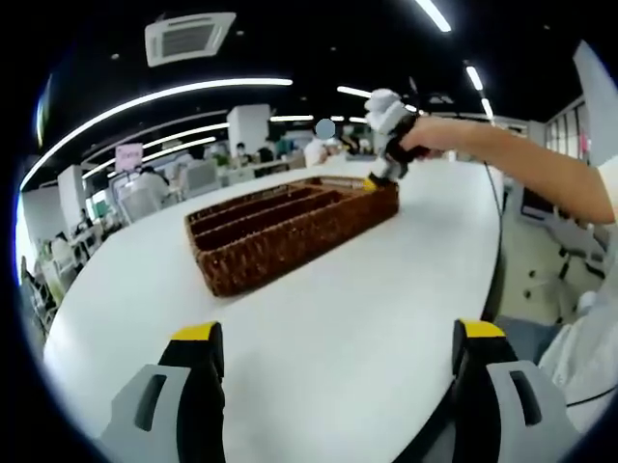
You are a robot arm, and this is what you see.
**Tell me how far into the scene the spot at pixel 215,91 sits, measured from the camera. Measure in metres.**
2.905 m.

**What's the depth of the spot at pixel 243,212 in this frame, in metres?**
0.346 m.

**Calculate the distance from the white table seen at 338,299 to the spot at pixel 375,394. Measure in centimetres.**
9.4 cm.

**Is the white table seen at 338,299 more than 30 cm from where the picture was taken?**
No.

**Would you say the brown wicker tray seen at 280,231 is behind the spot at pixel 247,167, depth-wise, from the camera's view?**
No.

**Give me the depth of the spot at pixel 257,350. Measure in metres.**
0.128 m.

